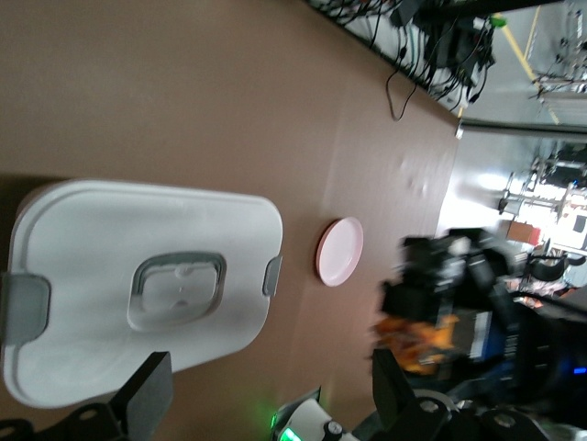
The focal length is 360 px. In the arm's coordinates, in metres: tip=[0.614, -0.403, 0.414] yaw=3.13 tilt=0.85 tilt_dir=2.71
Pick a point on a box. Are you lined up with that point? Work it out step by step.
Box: at (93, 220)
Spot straight below the gripper: (84, 217)
Offset right in the image ≈ 0.006 m
Offset up in the image ≈ -0.005 m
Image right, in the arm's axes = (cos(yaw), sin(yaw)) = (cos(3.13), sin(3.13)) = (-1.000, 0.012)
Image up, in the arm's axes = (-sin(yaw), cos(yaw)) = (-0.012, -1.000)
Move = offset right · image right + offset up · image up = 0.006 · (-1.000, 0.012) + (-0.005) · (-0.012, -1.000) = (-0.006, 0.005) m
Goal = tip + move = (0.614, -0.403) + (-0.006, 0.005) = (0.608, -0.398) m
Distance to move = √((-0.006)² + 0.005²) = 0.008 m
Lined up (within 0.02 m)? 0.008 < 0.02, so yes
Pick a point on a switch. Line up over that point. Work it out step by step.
Switch: at (416, 335)
Spot straight below the gripper: (84, 217)
Offset right in the image ≈ 0.120 m
Offset up in the image ≈ -0.052 m
Image right, in the arm's axes = (cos(yaw), sin(yaw)) = (cos(3.13), sin(3.13)) = (-1.000, 0.012)
Image up, in the arm's axes = (-sin(yaw), cos(yaw)) = (-0.012, -1.000)
Move = offset right · image right + offset up · image up = 0.120 · (-1.000, 0.012) + (-0.052) · (-0.012, -1.000) = (-0.119, 0.053) m
Goal = tip + move = (0.614, -0.403) + (-0.119, 0.053) = (0.495, -0.350) m
Distance to move = √((-0.119)² + 0.053²) = 0.130 m
Already lined up (within 0.02 m)? 0.130 ≥ 0.02, so no
